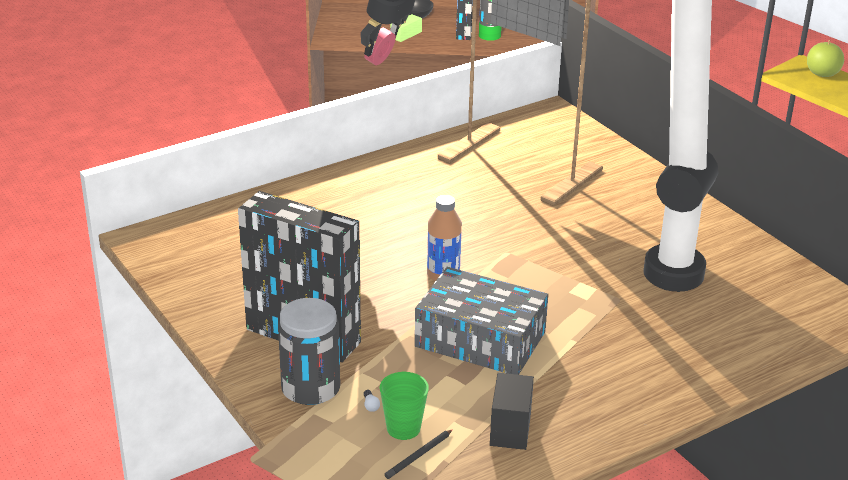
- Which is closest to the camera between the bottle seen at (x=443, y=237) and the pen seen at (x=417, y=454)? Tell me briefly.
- The closer one is the pen.
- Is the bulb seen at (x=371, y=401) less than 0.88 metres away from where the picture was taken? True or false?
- False.
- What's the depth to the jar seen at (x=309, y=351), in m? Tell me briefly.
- 1.89 metres.
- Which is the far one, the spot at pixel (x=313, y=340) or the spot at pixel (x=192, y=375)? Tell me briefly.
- The spot at pixel (x=192, y=375) is more distant.
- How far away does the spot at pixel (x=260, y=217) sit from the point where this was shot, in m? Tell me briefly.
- Approximately 1.96 metres.
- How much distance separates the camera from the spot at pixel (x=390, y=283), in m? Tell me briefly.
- Somewhere near 2.20 metres.
